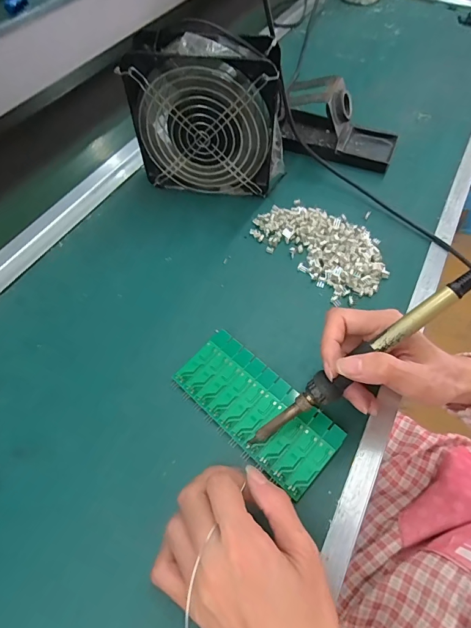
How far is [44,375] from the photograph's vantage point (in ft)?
1.084

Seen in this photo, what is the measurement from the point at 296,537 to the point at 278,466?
6.3cm

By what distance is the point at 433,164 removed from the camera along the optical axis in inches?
18.80

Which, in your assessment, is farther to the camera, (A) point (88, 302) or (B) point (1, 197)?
(B) point (1, 197)

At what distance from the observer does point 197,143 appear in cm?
38.9

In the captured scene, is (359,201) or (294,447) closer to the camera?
(294,447)

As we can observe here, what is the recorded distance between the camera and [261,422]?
0.942 ft

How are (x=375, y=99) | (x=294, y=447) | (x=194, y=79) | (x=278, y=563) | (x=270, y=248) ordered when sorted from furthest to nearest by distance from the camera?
(x=375, y=99) > (x=270, y=248) > (x=194, y=79) > (x=294, y=447) > (x=278, y=563)

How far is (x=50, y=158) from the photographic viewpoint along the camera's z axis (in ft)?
1.900

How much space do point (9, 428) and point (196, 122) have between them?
1.104ft

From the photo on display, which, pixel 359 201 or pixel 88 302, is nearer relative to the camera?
pixel 88 302

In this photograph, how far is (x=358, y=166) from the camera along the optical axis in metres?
0.467

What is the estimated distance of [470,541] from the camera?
13.22 inches

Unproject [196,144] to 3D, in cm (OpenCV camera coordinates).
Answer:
(-4.3, -18.5, 39.1)

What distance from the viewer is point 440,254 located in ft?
1.278

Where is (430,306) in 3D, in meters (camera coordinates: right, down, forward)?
(0.126, -0.005, 0.231)

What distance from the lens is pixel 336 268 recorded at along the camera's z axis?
371mm

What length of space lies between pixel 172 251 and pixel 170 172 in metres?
0.107

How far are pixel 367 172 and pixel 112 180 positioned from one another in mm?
325

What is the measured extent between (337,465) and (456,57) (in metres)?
0.722

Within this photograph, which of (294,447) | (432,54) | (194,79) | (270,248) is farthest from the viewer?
(432,54)

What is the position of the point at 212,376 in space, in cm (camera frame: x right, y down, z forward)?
(-2.0, 5.4, 31.0)

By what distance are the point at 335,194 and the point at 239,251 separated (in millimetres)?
155
